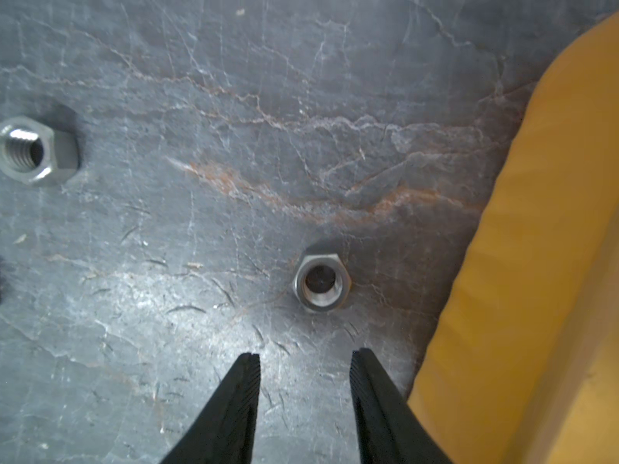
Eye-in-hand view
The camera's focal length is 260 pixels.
[INFO] distance camera to the point at (474,82): 11.5 centimetres
[INFO] farther from viewpoint the point at (571,130) vs the point at (291,335): the point at (291,335)
[INFO] depth to the point at (144,306): 12.1 centimetres
[INFO] the point at (536,326) to the point at (434,106) dist: 8.8 centimetres
[INFO] camera-to-point at (434,106) distance: 11.6 centimetres
[INFO] depth margin the point at (196,317) over the point at (536,326): 5.2 centimetres
